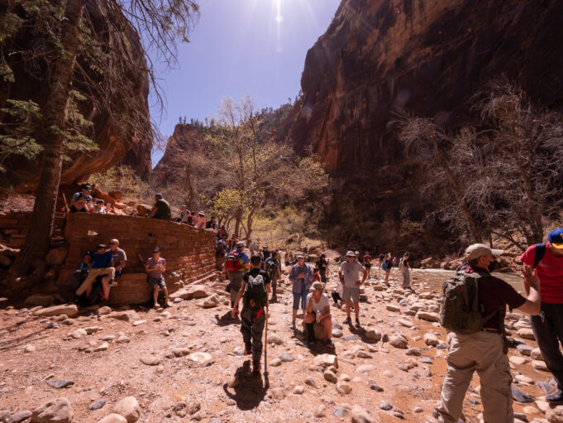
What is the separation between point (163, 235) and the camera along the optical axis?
7.23 m

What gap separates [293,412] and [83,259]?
18.8 ft

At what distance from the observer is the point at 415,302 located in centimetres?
916

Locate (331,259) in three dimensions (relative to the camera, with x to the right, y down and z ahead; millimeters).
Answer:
(5919, 5560, 28710)

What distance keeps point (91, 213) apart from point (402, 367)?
753 cm

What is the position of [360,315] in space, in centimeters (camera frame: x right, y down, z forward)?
(240, 316, 747)

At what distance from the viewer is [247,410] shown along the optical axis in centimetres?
288

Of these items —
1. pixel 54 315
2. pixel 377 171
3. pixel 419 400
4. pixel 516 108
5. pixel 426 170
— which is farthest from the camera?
pixel 377 171

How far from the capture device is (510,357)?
15.9 feet

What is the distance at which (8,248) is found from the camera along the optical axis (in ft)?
20.0

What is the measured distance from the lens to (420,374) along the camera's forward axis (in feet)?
13.8

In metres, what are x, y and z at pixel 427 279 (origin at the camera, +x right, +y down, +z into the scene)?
(9.23, 4.27, 15.51)

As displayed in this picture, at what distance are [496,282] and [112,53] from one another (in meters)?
9.50

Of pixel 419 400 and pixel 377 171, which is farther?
pixel 377 171

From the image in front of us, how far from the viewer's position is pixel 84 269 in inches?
223

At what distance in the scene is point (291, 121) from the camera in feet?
226

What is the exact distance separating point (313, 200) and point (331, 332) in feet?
138

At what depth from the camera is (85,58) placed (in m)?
6.77

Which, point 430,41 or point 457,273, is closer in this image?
point 457,273

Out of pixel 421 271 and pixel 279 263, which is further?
pixel 421 271

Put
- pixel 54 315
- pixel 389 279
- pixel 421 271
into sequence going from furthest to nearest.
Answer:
1. pixel 421 271
2. pixel 389 279
3. pixel 54 315

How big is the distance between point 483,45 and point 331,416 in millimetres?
44610

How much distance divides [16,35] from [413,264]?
2841cm
